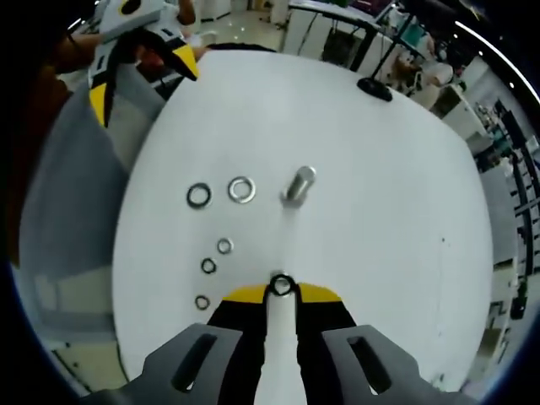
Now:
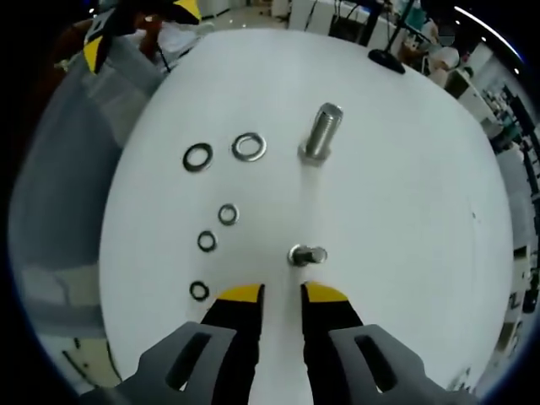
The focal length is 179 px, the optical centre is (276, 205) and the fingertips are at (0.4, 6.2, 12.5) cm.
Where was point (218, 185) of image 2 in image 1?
[216, 221]
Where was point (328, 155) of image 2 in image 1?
[306, 199]
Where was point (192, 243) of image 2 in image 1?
[196, 267]
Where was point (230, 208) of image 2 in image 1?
[226, 242]
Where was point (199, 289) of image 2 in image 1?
[202, 301]
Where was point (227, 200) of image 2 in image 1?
[223, 234]
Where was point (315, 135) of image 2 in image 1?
[294, 188]
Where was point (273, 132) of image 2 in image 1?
[261, 175]
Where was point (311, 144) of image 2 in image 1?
[291, 192]
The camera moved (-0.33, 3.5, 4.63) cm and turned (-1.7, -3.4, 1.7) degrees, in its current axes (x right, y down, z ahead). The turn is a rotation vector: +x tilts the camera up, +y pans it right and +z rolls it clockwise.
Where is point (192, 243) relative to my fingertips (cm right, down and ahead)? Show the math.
Same point in image 1: (196, 267)
Lens distortion: too large to triangulate
Depth ≈ 14.7 cm
Right of the camera ≈ -7.5 cm
Down from the camera ≈ 3.4 cm
Offset = (right, down, depth) − fingertips = (-7.5, 3.4, 14.7) − (0.4, 6.2, 12.5) = (-7.9, -2.8, 2.2) cm
Would closing now pinch that exact spot? no
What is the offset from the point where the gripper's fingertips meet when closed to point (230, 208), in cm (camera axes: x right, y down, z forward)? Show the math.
Same point in image 1: (226, 242)
Lens distortion: too large to triangulate
Depth ≈ 15.8 cm
Right of the camera = (x − centre x) × depth / focal length = (230 − 276) × 15.8 / 179 = -4.1 cm
Down from the camera = (y − centre y) × depth / focal length = (208 − 205) × 15.8 / 179 = 0.3 cm
Offset = (right, down, depth) − fingertips = (-4.1, 0.3, 15.8) − (0.4, 6.2, 12.5) = (-4.5, -5.9, 3.3) cm
Would closing now pinch that exact spot? no
